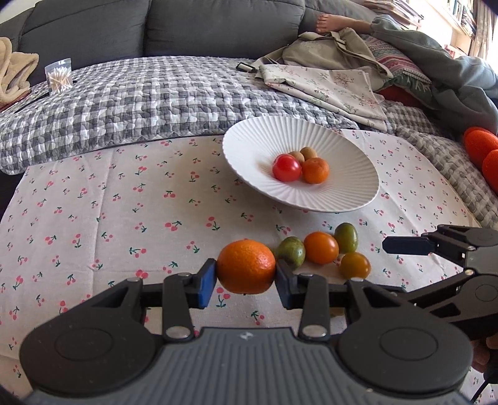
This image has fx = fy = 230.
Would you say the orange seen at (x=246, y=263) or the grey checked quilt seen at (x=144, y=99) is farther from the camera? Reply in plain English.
Between the grey checked quilt and the orange seen at (x=246, y=263), the one that lies farther from the camera is the grey checked quilt.
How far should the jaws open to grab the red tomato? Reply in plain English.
The width across the red tomato works out to 37 millimetres.
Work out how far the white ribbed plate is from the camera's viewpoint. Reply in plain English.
Seen from the camera, the white ribbed plate lies at a depth of 320 millimetres.
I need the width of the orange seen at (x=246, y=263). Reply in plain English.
A gripper closing on the orange seen at (x=246, y=263) needs an opening of about 35 millimetres.
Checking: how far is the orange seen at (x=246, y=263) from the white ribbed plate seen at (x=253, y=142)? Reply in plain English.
Taking depth into account, the orange seen at (x=246, y=263) and the white ribbed plate seen at (x=253, y=142) are 228 millimetres apart.
